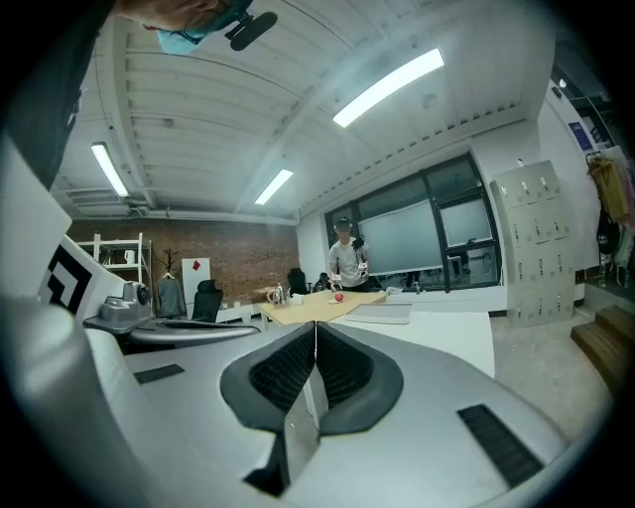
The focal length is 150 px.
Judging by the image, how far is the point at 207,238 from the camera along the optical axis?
3.057 meters

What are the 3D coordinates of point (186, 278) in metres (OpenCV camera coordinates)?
(-2.415, 0.513, 2.191)

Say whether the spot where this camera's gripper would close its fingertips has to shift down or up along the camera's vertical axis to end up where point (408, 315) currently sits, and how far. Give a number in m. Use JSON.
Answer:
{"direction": "down", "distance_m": 0.294}

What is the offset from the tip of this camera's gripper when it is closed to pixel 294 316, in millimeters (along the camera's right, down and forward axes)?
(-177, 447, 970)

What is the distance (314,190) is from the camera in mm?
3372

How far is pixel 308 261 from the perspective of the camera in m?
4.342

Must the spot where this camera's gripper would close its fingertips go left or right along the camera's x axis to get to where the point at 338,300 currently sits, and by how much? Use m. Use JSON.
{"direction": "right", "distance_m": 0.195}

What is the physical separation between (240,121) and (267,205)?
2562 mm

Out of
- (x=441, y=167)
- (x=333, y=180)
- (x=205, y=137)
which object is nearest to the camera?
(x=205, y=137)

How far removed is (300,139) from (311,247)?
2830mm

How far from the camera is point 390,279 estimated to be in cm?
290.1

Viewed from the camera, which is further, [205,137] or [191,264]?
[191,264]

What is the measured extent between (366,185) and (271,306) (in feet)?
8.998

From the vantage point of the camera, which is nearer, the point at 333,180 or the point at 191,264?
the point at 191,264

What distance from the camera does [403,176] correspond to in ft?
8.172

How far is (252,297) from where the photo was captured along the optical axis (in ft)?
11.582

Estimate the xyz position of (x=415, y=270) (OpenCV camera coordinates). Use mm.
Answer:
(1805, 375, 2501)

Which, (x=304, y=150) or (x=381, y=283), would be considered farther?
(x=381, y=283)

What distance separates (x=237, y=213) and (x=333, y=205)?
2.427 metres

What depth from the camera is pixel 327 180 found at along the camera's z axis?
9.876ft

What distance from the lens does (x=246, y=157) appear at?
76.50 inches

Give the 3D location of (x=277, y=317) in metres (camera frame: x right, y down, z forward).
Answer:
(-0.311, 0.514, 1.059)

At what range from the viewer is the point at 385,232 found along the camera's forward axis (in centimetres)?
295.1

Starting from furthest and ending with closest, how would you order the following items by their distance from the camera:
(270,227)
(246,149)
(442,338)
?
(270,227)
(246,149)
(442,338)

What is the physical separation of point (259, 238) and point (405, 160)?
376.5 cm

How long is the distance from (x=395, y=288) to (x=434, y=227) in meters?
1.340

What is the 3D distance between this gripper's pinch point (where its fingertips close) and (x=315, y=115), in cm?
215.5
